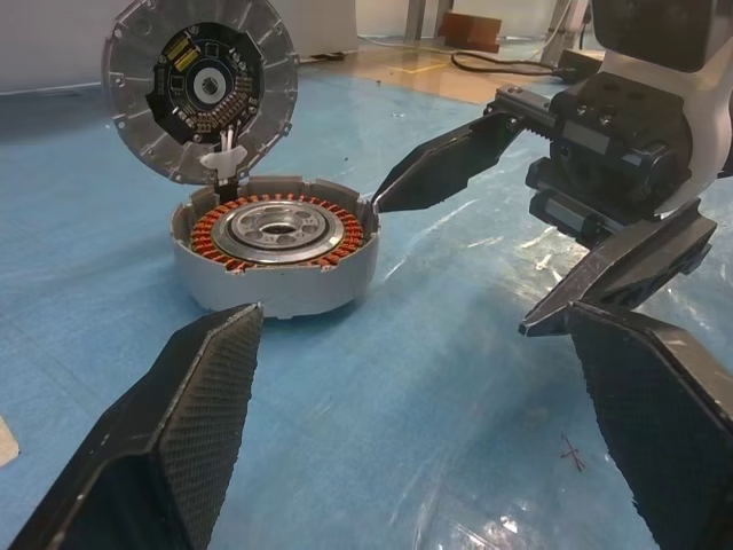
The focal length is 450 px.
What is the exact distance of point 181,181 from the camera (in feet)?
0.678

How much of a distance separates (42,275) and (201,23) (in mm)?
143

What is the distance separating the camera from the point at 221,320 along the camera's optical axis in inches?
3.41

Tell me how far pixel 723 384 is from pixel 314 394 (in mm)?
128

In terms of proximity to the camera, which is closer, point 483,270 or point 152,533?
point 152,533

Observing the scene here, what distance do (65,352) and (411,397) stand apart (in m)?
0.139

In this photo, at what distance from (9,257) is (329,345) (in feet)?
0.586

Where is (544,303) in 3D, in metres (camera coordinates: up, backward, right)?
(-0.007, -0.135, 0.053)

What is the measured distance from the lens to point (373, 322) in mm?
204

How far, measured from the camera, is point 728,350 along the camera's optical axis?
0.206 m

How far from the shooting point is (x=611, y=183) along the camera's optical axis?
16.6cm

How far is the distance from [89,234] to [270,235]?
129mm

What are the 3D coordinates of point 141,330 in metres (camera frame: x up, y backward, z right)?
(-0.022, -0.190, -0.097)

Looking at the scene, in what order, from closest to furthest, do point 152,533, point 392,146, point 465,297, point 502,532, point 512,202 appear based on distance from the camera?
point 152,533
point 502,532
point 465,297
point 512,202
point 392,146

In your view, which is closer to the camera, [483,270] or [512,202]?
[483,270]

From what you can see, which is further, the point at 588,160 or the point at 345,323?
the point at 345,323

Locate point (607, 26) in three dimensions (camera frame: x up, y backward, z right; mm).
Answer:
(84, -147, 80)

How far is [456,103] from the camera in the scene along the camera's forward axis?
1.902 ft

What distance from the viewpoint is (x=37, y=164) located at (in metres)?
0.327

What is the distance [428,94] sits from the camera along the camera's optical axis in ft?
2.007

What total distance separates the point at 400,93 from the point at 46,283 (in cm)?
50.7

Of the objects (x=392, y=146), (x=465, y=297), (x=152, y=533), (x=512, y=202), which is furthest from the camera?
(x=392, y=146)

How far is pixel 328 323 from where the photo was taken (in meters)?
0.201
